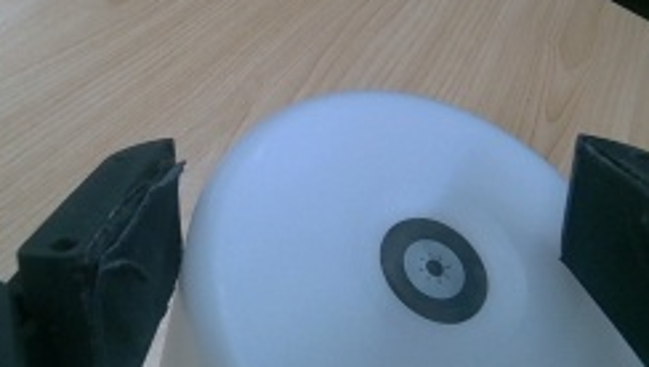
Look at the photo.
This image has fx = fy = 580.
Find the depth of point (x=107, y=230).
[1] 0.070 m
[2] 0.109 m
1

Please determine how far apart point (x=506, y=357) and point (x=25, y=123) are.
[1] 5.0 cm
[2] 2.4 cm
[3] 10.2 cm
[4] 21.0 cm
4

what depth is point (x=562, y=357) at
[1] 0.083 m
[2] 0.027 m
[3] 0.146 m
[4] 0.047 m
1

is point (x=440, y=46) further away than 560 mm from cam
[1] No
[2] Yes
1

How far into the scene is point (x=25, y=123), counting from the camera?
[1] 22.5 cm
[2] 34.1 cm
1

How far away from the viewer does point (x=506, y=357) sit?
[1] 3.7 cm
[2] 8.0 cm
2

